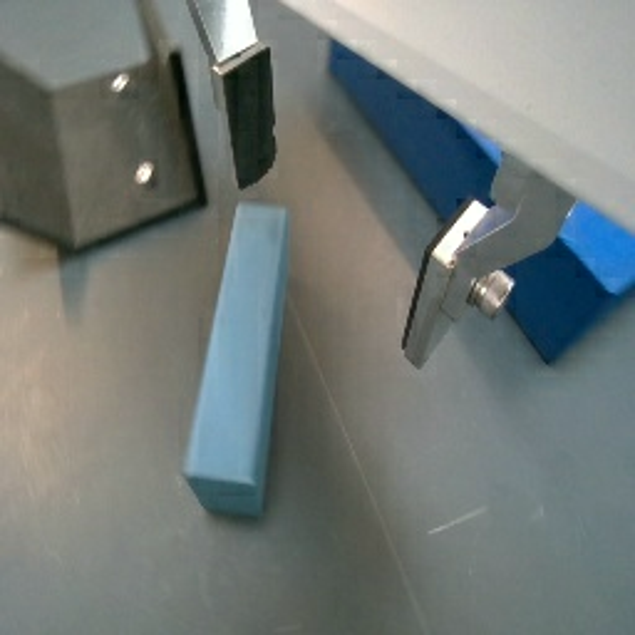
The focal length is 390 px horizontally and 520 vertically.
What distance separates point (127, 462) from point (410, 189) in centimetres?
20.4

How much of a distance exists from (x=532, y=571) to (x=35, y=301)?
10.33 inches

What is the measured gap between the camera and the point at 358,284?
8.73 inches

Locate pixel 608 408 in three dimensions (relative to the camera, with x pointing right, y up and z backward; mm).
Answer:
(153, -35, -197)

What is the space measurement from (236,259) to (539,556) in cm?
16.5

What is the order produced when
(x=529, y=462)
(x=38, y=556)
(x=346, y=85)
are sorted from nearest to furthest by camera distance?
(x=38, y=556)
(x=529, y=462)
(x=346, y=85)

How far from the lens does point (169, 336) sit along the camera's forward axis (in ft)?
0.665

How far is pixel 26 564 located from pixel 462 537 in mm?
183

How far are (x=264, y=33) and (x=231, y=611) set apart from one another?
318 millimetres

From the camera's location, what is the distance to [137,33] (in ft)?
1.039

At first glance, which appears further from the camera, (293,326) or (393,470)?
(293,326)

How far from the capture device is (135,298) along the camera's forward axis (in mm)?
211

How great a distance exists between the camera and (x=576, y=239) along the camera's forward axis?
0.175 meters

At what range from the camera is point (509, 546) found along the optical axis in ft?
0.548

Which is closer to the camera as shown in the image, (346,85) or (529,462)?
(529,462)

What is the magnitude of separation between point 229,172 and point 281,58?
106 mm

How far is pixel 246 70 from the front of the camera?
0.160m

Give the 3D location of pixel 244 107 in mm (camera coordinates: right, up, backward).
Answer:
(-29, 68, -167)

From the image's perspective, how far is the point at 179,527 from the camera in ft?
0.541

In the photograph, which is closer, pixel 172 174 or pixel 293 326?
pixel 293 326

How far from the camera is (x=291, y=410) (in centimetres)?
18.9

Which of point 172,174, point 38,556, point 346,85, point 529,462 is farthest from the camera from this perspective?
point 346,85

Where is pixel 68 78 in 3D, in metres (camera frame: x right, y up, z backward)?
(-0.182, 0.135, -0.288)
